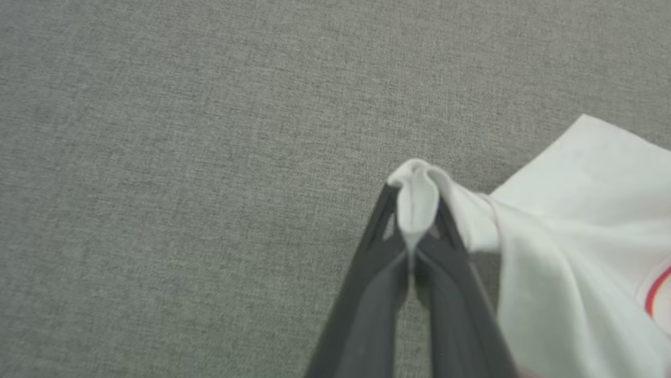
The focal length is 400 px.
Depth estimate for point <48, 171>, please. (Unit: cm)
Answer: In this image, the depth of point <48, 171> is roughly 16.7 cm.
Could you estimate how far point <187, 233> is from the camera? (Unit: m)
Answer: The estimated depth of point <187, 233> from the camera is 0.159 m.
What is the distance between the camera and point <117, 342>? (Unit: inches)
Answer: In camera coordinates, point <117, 342> has a depth of 5.8 in.
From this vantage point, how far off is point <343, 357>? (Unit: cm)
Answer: The z-distance from the camera to point <343, 357> is 6.1 cm.
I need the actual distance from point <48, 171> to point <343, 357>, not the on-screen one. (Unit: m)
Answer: Measured in 3D, the distance from point <48, 171> to point <343, 357> is 0.157 m.
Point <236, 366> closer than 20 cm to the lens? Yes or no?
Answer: Yes.
